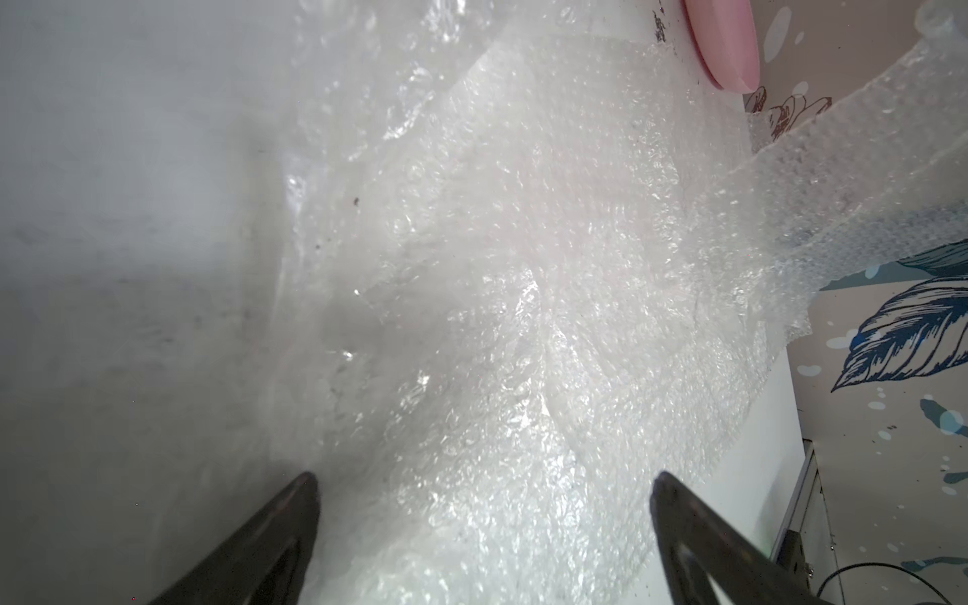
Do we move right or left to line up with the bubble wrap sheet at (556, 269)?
right
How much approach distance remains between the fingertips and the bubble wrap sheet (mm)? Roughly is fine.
98 millimeters
